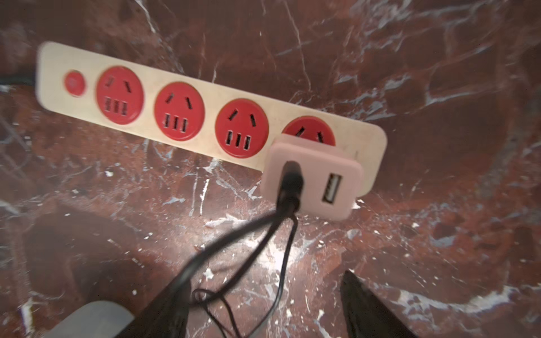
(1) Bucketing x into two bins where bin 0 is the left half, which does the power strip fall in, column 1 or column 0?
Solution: Column 1.
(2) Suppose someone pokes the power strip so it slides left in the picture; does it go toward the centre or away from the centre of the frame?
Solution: Toward the centre.
